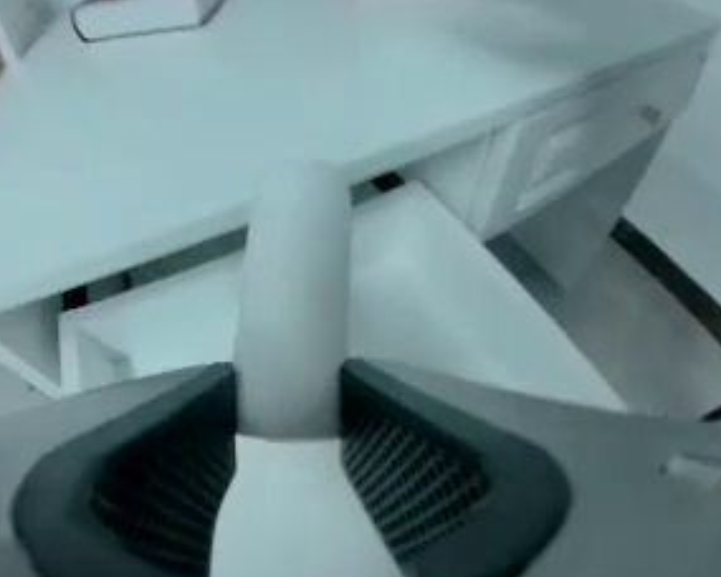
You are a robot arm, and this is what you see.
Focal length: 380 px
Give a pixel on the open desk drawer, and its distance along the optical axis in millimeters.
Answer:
(135,325), 267 mm
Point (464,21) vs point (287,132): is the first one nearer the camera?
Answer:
No.
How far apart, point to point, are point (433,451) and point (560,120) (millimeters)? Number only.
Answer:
306
